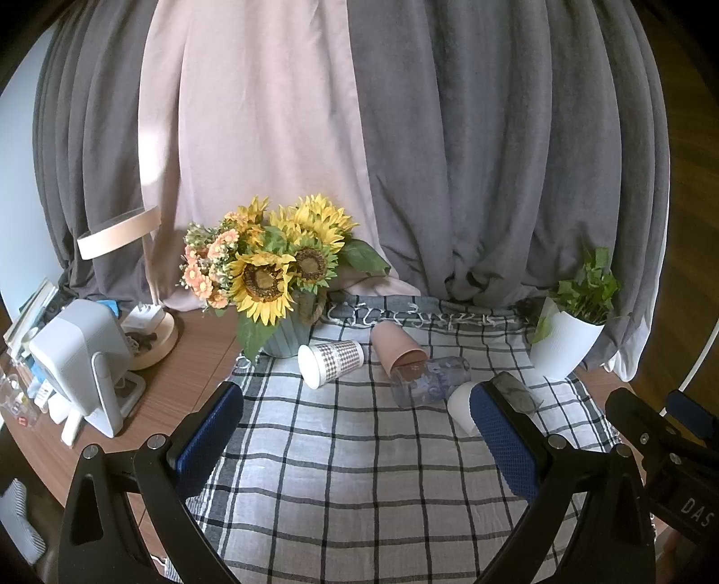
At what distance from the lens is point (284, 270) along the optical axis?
0.306 metres

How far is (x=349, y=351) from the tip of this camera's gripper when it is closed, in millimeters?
319

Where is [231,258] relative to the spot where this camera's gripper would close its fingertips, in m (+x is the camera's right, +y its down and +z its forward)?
(-0.154, -0.092, 0.181)

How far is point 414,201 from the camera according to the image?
46.6 centimetres

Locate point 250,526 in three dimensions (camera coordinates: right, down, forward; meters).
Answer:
(-0.127, 0.266, 0.235)

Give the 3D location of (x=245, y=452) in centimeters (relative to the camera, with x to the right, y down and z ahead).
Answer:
(-15.5, 20.4, 32.4)

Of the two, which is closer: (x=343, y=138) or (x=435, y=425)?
(x=435, y=425)

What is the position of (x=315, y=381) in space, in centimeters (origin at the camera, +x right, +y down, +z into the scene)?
(-6.4, 11.9, 41.8)

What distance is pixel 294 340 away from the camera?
47.5 cm

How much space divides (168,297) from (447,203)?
688 millimetres

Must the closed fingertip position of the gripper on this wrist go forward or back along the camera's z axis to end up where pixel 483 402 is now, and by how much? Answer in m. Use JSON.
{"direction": "back", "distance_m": 0.036}

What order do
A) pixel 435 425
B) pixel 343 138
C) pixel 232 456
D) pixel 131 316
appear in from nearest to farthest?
pixel 232 456 < pixel 435 425 < pixel 343 138 < pixel 131 316

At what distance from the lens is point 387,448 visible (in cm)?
34.9

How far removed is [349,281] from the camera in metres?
0.603

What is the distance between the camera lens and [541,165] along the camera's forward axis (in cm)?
35.1

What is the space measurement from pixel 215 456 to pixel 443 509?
0.321m

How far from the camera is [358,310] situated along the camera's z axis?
591 millimetres

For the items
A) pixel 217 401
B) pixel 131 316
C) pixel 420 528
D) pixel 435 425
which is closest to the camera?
pixel 217 401

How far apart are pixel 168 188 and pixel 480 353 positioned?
0.770 m

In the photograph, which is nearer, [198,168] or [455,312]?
[198,168]

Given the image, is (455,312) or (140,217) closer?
(140,217)

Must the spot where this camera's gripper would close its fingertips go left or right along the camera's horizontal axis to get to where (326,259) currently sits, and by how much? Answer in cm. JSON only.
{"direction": "left", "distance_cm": 3.9}

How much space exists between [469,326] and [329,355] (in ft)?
1.107

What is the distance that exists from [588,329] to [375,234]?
0.476 meters

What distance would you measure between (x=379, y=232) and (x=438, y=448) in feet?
1.474

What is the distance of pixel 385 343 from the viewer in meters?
0.462

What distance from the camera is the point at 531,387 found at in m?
0.437
